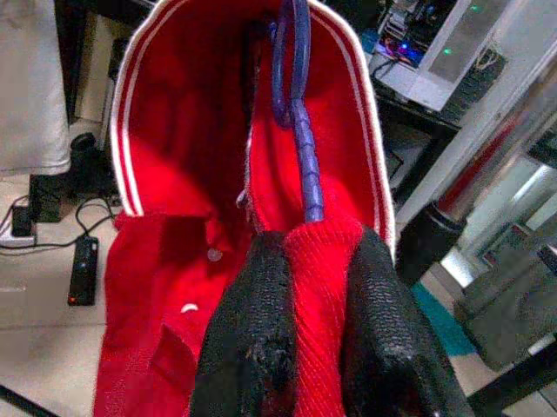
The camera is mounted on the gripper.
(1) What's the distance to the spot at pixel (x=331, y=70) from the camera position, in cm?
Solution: Roughly 11.6 cm.
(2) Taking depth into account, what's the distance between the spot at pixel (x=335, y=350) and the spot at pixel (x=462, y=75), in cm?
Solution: Roughly 138.0 cm.
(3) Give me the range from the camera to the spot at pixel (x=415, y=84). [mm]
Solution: Roughly 1166 mm.
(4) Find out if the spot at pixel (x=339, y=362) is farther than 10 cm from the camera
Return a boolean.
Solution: False
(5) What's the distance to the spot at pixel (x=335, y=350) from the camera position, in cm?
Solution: Roughly 6.4 cm.
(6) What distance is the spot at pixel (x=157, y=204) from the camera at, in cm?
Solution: Roughly 19.2 cm.
